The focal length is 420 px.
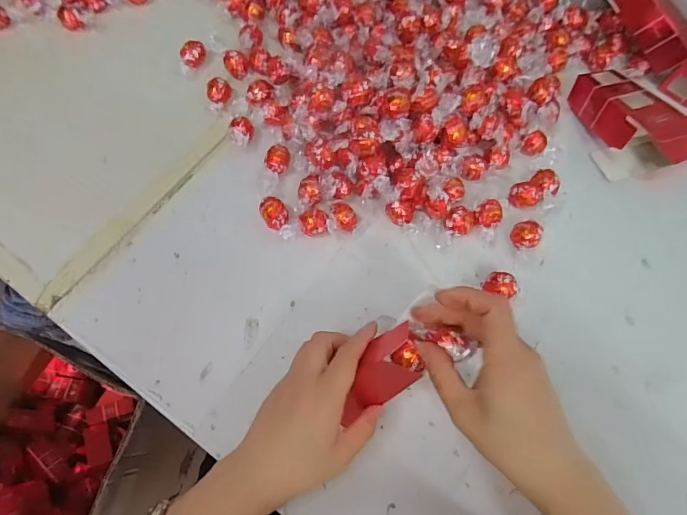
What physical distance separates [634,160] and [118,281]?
1.952 ft

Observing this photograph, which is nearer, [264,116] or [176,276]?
[176,276]

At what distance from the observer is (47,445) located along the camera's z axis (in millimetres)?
792

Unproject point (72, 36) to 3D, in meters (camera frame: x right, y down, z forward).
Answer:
(-0.348, -0.282, 0.534)

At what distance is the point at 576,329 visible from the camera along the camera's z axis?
43.0cm

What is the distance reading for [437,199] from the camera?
0.424 m

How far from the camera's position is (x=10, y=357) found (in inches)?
32.51

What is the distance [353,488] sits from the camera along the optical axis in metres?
0.358

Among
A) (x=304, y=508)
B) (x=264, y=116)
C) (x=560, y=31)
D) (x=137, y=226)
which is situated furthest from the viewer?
(x=560, y=31)

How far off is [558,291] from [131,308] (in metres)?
0.432

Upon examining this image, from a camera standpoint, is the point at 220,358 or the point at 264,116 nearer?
the point at 220,358

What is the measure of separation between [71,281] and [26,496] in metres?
0.596

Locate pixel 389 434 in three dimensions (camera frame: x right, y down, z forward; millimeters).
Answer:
(41, 161, 374)

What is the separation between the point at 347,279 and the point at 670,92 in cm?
47.5

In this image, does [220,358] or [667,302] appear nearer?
[220,358]

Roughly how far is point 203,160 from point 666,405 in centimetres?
53.2

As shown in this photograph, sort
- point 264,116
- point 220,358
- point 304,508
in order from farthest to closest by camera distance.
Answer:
point 264,116, point 220,358, point 304,508

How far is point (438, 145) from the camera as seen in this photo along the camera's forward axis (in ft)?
1.563

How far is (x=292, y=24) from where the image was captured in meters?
0.529

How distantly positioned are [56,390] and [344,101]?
93.8cm

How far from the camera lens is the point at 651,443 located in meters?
0.388

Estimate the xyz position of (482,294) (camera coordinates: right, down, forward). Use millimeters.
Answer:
(88, 24, 270)

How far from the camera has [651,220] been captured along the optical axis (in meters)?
0.486
